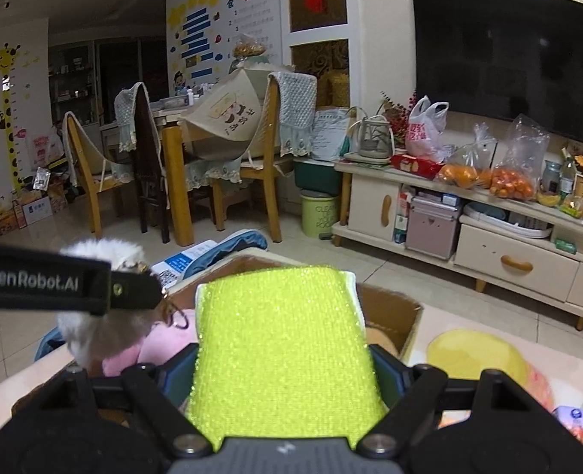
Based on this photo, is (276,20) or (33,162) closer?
(276,20)

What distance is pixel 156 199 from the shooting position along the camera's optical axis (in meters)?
1.556

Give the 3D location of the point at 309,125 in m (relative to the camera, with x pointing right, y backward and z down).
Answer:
(0.086, -1.490, -0.548)

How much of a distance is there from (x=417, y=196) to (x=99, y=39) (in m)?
3.949

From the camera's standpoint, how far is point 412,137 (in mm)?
1129

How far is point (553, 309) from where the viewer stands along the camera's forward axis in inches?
36.96

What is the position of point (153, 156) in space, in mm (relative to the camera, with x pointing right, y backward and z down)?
(-661, -1409, -405)

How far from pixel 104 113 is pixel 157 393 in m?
4.291

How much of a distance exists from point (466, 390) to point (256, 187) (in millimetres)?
1921

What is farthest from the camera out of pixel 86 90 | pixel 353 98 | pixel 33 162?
pixel 86 90

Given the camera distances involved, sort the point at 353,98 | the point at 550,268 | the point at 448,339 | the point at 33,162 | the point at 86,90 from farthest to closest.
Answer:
the point at 86,90
the point at 33,162
the point at 353,98
the point at 550,268
the point at 448,339

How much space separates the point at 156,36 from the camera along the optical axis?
3355 mm

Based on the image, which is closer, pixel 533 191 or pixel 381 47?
pixel 533 191

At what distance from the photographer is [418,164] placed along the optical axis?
1.128 m

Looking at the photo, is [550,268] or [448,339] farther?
[550,268]

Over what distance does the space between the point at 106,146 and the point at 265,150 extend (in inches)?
45.07

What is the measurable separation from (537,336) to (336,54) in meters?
1.551

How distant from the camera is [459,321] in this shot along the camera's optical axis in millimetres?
360

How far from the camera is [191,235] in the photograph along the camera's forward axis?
154.5 cm

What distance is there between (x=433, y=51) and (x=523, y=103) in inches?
17.03

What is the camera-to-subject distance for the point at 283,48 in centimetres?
160.7

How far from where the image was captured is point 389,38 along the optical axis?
123.5cm

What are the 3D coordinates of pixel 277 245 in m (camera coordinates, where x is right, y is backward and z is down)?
(-0.066, -1.502, 0.039)
